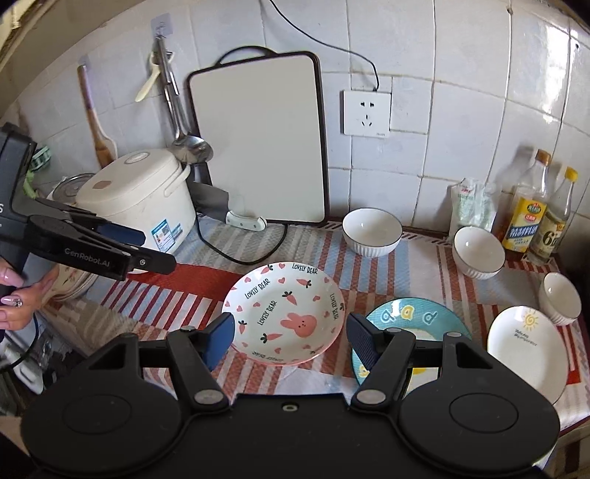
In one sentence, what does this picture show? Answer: A black robot gripper faces a kitchen counter with a striped cloth, where plates, bowls, bottles and a white lidded appliance stand against a tiled wall, while a hand and another black device show at the left.
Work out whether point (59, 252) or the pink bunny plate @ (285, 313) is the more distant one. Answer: pink bunny plate @ (285, 313)
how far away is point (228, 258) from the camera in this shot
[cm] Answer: 55.7
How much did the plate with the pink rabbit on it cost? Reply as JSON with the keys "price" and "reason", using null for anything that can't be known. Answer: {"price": null, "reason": "The photo shows no price for the plate, so its cost can't be told."}
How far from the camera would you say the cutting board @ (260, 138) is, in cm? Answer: 50.5
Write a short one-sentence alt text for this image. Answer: A two-jawed black gripper in front of patterned dishes on a kitchen counter.
